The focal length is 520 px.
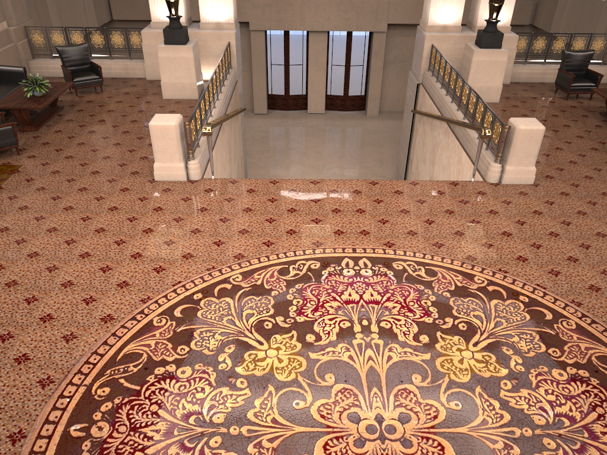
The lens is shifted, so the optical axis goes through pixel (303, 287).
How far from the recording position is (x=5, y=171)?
7489mm

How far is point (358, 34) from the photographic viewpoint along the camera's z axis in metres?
17.4

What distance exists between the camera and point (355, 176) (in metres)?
14.5

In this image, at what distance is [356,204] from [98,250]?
126 inches

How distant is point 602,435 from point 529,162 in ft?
14.5

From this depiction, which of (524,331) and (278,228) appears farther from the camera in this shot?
(278,228)

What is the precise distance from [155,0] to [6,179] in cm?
565

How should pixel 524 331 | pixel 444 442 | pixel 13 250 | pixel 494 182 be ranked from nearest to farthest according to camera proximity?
pixel 444 442 < pixel 524 331 < pixel 13 250 < pixel 494 182

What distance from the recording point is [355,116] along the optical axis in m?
18.5

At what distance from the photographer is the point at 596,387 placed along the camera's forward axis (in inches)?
169

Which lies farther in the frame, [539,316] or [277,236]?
[277,236]

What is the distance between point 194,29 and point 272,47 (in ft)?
23.9

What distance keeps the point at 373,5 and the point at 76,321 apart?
15.4 m

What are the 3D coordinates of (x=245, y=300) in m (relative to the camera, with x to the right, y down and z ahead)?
(-0.57, 0.13, 5.17)

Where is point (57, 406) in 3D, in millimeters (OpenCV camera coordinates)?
(-1921, 926, 4073)

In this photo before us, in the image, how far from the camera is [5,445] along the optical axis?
12.4ft

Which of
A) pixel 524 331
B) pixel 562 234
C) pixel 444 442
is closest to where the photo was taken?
pixel 444 442

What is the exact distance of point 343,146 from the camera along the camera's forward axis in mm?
16248

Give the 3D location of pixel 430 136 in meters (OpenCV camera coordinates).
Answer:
(2.54, -3.03, 10.50)

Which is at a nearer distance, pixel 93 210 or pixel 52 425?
pixel 52 425

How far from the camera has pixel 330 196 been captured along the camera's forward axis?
6.98 meters

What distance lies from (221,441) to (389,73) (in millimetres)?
17184

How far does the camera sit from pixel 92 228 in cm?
623
